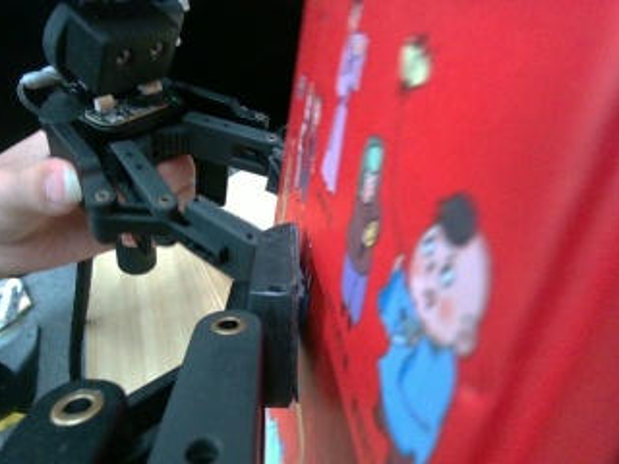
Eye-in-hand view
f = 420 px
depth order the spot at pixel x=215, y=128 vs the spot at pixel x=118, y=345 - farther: spot at pixel x=118, y=345
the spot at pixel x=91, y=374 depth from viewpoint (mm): 300
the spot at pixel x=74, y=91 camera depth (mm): 191
